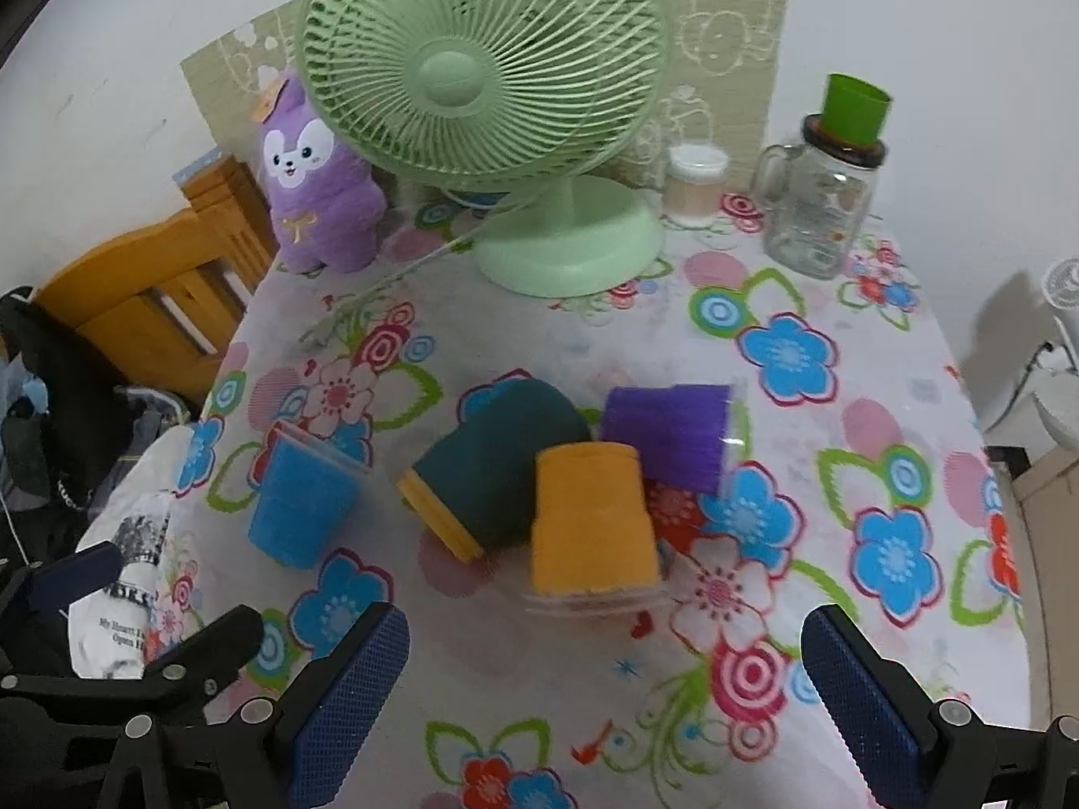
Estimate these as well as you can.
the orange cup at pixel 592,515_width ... 6.0 centimetres.
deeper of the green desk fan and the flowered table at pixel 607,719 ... The flowered table.
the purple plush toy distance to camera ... 31.9 centimetres.
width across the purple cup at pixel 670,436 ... 7.1 centimetres.
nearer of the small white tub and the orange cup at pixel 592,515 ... The orange cup.
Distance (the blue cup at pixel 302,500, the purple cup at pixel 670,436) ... 22.5 centimetres.
